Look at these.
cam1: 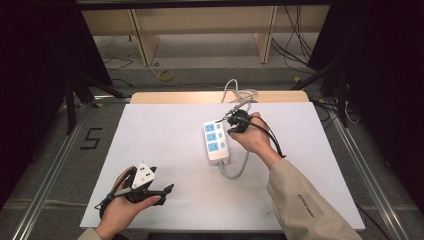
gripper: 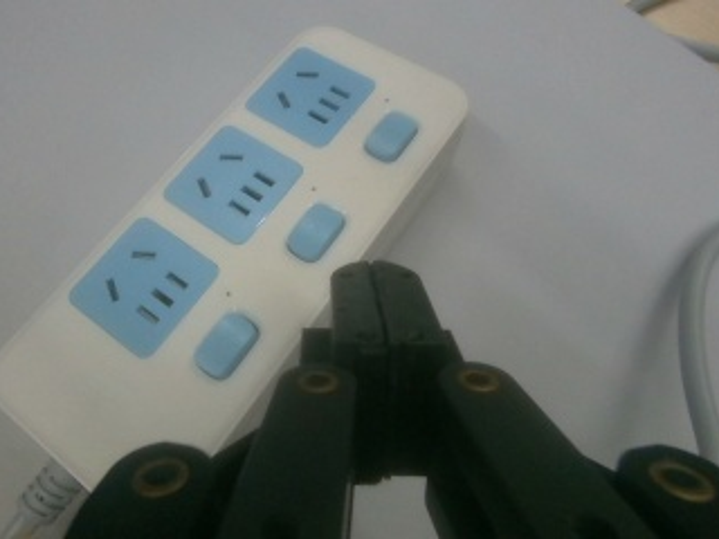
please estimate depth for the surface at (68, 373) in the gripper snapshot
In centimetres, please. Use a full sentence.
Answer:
The depth at the surface at (68, 373) in the gripper snapshot is 12.9 centimeters.
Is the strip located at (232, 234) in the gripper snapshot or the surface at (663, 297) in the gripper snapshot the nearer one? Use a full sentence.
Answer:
The strip located at (232, 234) in the gripper snapshot and the surface at (663, 297) in the gripper snapshot differ in depth, and the closer of them is the strip located at (232, 234) in the gripper snapshot.
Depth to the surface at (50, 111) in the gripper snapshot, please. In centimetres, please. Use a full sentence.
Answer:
The depth of the surface at (50, 111) in the gripper snapshot is 18.8 centimeters.
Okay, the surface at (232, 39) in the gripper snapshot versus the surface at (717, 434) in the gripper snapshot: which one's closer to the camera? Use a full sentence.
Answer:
From the camera's viewpoint, the closer of the surface at (232, 39) in the gripper snapshot and the surface at (717, 434) in the gripper snapshot is the surface at (717, 434) in the gripper snapshot.
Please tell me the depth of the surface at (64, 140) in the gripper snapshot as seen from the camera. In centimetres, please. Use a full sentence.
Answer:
Along the camera's viewing axis, the surface at (64, 140) in the gripper snapshot is 18.5 centimeters out.
